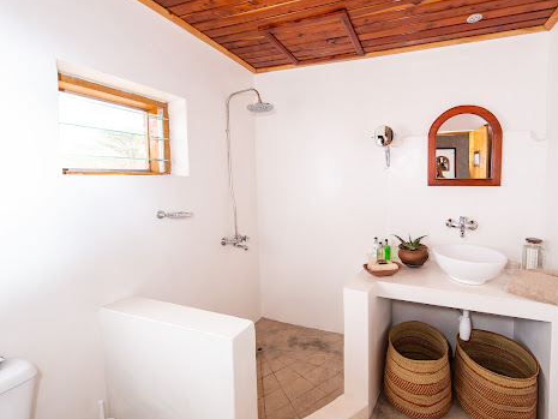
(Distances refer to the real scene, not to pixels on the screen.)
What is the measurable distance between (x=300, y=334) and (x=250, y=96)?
2138 mm

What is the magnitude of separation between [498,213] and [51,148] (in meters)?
2.53

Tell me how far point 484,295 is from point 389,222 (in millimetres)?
849

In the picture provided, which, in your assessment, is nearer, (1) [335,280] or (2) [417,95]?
(2) [417,95]

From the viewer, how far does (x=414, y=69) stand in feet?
5.82

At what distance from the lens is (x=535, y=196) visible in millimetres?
1486

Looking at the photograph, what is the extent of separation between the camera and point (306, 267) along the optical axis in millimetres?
2435

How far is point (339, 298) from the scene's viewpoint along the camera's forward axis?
2.30 m

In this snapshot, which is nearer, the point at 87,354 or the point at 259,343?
the point at 87,354

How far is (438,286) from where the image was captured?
4.71ft

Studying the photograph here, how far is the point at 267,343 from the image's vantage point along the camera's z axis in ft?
7.62

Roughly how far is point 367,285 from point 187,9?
197 centimetres

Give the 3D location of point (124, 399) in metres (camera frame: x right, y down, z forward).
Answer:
(-0.69, 0.90, 1.52)

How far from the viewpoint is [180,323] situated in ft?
4.18

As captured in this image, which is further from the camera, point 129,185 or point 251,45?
point 251,45

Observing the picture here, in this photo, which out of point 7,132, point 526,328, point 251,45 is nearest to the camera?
point 7,132

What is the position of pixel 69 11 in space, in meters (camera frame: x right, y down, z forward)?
(-0.90, -0.90, 1.34)

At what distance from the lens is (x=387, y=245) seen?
200 cm

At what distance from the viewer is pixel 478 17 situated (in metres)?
1.33

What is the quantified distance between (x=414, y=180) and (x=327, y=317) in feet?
4.63

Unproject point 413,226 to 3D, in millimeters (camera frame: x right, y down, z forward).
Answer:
(1078, 131, 1917)

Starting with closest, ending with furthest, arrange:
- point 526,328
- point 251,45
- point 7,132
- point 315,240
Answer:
1. point 7,132
2. point 526,328
3. point 251,45
4. point 315,240

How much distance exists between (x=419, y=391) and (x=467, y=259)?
0.87 m
